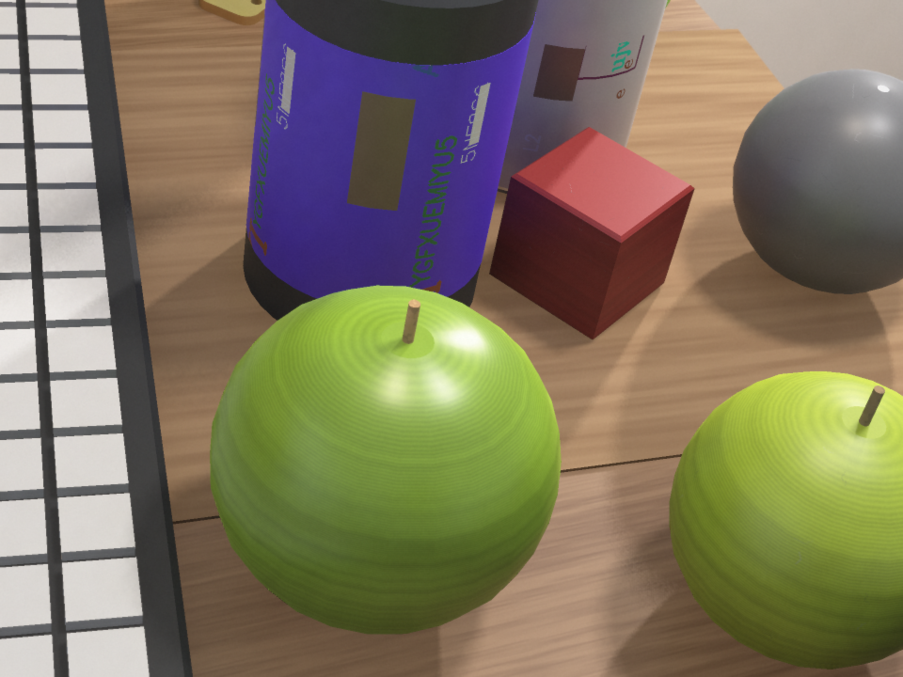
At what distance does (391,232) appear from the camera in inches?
15.96

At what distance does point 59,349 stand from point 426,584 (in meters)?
0.124

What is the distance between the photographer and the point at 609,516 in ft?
1.322

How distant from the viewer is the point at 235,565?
373mm

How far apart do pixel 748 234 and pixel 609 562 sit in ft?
0.417

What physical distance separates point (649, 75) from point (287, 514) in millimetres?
293

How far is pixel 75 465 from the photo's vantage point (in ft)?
1.198

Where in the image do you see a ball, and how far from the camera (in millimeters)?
(827, 181), 440 millimeters

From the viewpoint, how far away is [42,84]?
1.555ft

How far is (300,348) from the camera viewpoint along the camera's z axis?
1.086ft

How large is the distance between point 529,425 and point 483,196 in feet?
0.329

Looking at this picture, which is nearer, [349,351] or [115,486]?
[349,351]

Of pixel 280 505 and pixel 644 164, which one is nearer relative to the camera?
pixel 280 505

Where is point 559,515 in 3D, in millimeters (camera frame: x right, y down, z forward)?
(27, 45, 400)

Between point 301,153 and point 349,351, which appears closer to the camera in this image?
point 349,351

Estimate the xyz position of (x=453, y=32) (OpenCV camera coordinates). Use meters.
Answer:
(0.001, -0.072, 0.368)

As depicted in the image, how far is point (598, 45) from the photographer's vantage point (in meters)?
0.457

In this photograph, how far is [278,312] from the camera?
0.434m
